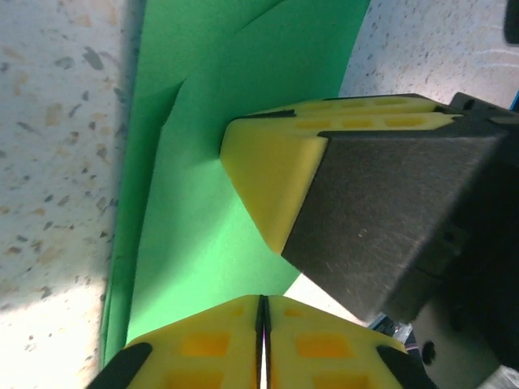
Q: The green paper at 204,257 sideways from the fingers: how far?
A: Something like 2.3 centimeters to the left.
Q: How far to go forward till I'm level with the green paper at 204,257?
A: That'd be 3.0 centimeters.
